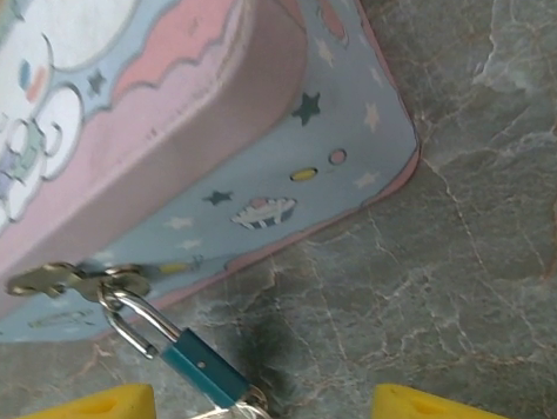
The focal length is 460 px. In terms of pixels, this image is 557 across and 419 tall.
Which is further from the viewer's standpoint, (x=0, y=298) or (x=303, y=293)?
(x=303, y=293)

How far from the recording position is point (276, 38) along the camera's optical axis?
0.234 ft

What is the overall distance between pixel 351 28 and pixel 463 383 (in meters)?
0.089

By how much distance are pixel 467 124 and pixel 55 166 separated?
0.099 metres

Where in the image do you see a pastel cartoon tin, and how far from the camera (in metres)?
(116, 131), 0.082 metres

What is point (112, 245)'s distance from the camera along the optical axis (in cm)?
10.7

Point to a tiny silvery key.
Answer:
[222, 417]

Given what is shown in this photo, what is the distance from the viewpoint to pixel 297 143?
9.1 cm

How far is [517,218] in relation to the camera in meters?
0.109

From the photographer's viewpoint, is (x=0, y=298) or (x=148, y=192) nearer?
(x=148, y=192)

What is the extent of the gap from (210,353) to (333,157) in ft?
0.211

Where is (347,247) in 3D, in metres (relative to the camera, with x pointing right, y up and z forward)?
(0.020, -0.011, 0.135)

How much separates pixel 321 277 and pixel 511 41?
0.261ft

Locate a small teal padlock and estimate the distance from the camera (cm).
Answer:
[196, 363], 12.3 cm

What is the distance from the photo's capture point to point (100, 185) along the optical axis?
8.3 centimetres

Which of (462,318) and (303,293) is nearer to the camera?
(462,318)

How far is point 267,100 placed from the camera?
76 mm

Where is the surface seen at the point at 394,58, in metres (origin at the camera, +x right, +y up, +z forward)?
(0.034, 0.044, 0.137)

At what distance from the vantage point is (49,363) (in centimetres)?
22.5

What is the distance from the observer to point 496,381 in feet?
0.344
